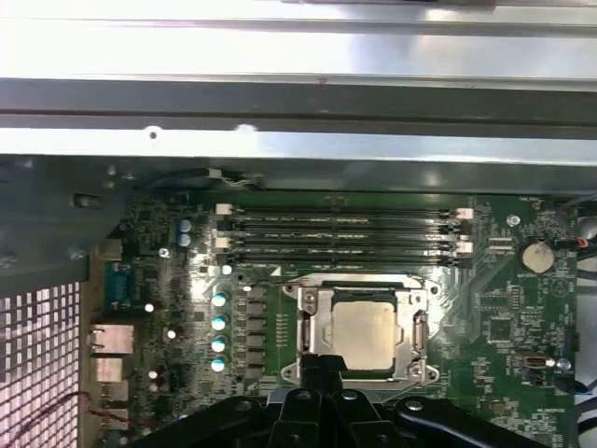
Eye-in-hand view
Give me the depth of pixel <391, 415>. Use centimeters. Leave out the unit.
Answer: 10.8
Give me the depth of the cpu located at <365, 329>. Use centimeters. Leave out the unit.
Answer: 23.5
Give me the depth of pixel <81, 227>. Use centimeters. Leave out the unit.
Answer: 16.6
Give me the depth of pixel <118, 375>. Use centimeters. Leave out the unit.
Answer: 21.5
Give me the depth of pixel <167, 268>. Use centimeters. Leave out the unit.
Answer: 24.3
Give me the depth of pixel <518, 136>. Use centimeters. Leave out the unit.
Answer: 9.4
